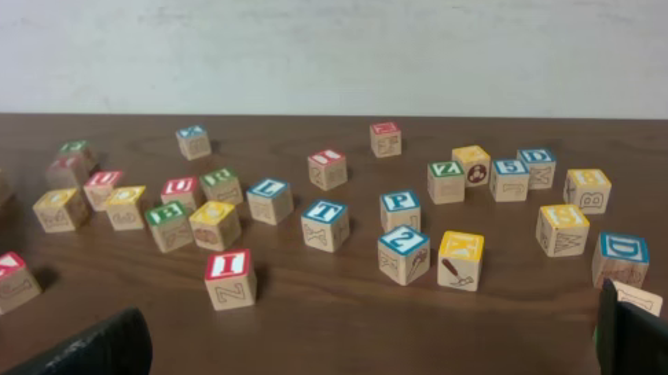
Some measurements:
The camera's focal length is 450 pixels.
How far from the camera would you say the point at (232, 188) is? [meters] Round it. 0.45 meters.
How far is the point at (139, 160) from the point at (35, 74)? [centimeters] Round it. About 30 centimeters.
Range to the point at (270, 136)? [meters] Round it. The camera is 0.60 meters from the point at (270, 136).
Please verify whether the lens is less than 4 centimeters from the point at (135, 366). Nope.
